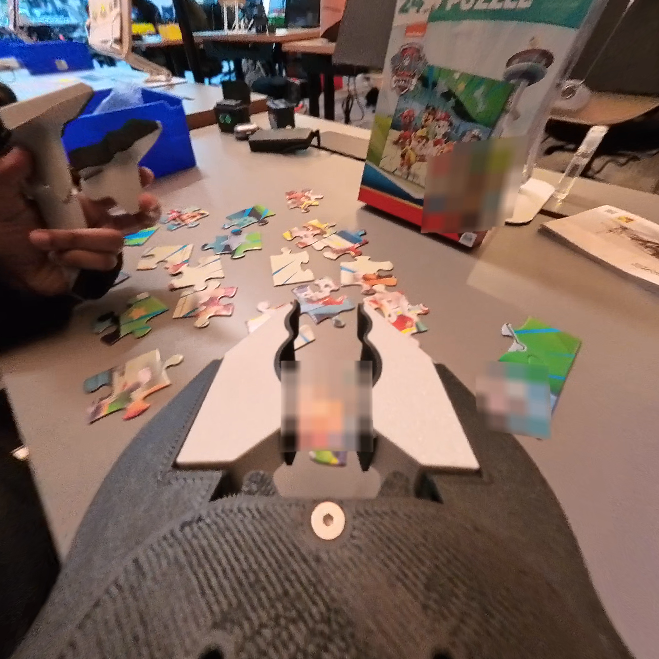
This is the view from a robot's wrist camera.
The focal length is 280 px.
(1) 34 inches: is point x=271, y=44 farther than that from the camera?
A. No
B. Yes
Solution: B
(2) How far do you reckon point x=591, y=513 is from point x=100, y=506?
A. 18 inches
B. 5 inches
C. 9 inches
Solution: C
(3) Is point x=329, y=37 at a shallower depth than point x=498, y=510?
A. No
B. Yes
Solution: A
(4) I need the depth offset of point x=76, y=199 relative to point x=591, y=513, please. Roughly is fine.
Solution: 3 inches
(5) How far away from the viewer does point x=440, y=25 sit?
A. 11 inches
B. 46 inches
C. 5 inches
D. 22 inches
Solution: A
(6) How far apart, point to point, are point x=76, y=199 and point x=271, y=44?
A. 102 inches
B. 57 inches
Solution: A
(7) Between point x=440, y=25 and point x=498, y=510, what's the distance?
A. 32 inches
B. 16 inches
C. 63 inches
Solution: B
